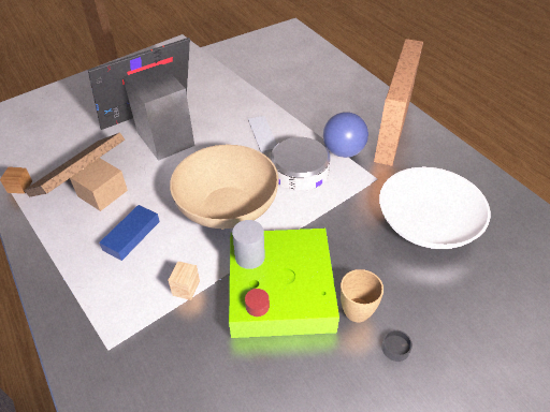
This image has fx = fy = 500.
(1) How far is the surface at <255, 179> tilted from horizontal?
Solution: 38 deg
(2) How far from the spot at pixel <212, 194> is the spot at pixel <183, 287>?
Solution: 6.8 in
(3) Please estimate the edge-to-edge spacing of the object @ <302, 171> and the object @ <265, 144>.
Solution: 0.6 in
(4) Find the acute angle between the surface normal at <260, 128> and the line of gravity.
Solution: 0 deg
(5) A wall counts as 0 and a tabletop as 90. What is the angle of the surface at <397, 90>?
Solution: 90 deg
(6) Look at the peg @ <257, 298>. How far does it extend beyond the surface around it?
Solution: 0.6 in
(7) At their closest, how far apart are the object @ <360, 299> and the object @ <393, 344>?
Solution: 1.0 in
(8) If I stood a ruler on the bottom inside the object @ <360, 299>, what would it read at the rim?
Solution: 1.8 in
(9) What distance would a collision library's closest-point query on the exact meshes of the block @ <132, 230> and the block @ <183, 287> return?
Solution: 3.2 in
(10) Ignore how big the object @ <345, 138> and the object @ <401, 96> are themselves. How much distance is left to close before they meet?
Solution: 0.6 in
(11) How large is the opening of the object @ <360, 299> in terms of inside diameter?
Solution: 1.7 in
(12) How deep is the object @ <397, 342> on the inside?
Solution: 0.4 in
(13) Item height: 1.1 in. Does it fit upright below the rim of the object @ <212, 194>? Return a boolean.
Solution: true
